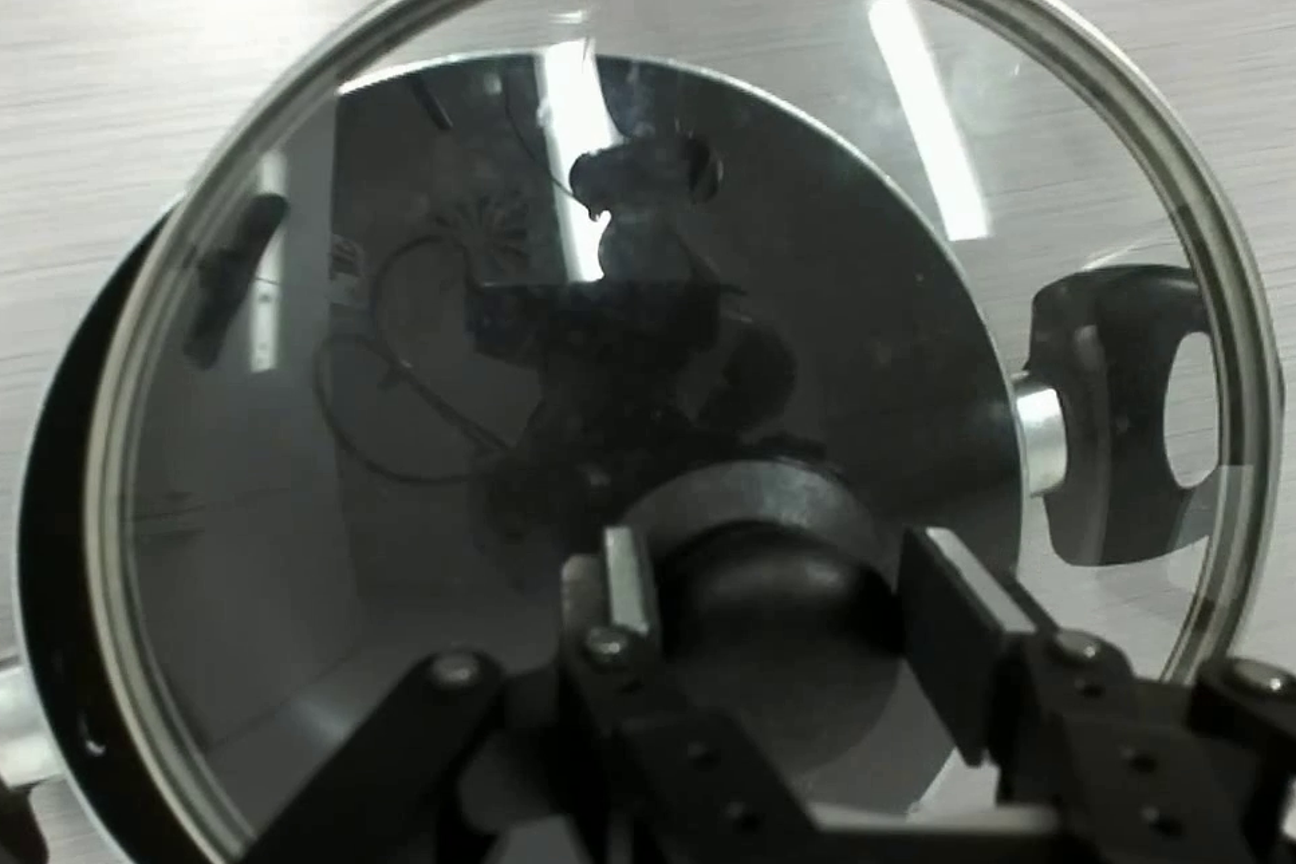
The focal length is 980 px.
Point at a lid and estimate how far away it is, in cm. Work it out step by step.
Location: (660, 237)
Edges: (90, 474), (1245, 250)
Apparent span = √((1245 − 90)² + (474 − 250)²) = 1177 px
Actual span ≈ 24.6 cm
Distance from the camera = focal length × actual span ÷ apparent span = 980 × 24.6 ÷ 1177 = 20.5 cm
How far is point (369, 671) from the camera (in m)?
0.215
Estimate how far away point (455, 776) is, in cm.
10.3
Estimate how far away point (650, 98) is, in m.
0.198
